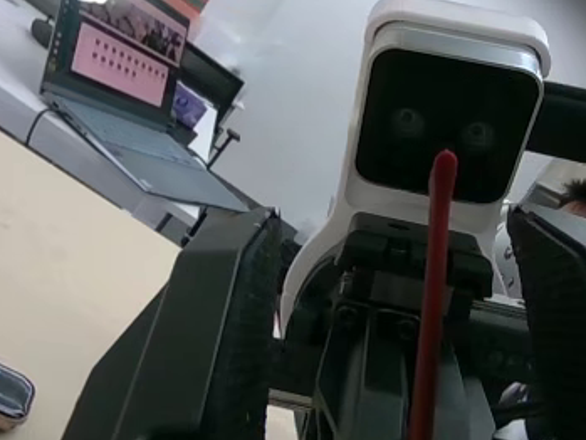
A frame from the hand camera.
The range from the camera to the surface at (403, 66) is 0.152 m.
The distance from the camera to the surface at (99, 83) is 1.057 m.
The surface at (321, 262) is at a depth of 0.182 m.
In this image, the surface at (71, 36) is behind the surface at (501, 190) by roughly 0.826 m.
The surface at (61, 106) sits 0.964 m from the camera.
